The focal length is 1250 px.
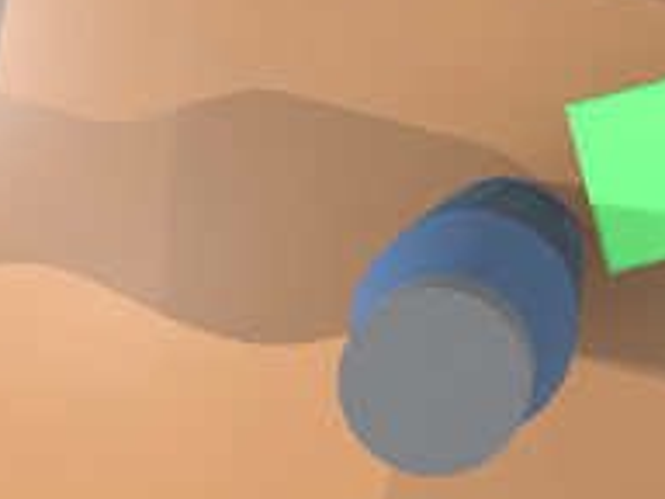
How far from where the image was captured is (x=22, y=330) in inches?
14.00

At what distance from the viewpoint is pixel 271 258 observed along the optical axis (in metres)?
0.339

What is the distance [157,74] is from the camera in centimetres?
33.8

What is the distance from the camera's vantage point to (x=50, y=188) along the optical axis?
0.349 meters

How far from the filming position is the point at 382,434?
20.0 centimetres

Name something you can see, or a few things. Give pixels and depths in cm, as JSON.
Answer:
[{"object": "bottle", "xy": [458, 337], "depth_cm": 19.5}]
